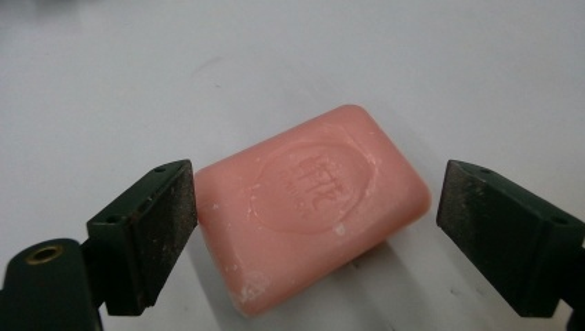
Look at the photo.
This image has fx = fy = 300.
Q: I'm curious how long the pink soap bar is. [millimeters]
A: 75
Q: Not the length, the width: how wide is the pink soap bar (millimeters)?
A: 51
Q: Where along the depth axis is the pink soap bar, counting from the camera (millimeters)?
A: 102
